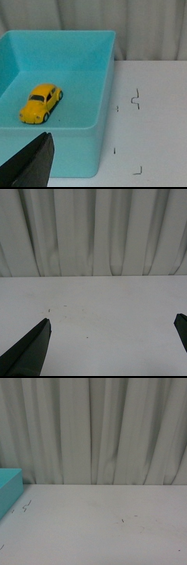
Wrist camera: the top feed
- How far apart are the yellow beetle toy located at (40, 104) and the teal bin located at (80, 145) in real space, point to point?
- That's roughly 16.6 cm.
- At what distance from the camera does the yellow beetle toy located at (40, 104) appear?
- Depth: 49.6 cm.
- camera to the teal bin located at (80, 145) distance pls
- The teal bin located at (80, 145) sits about 35.5 cm away.
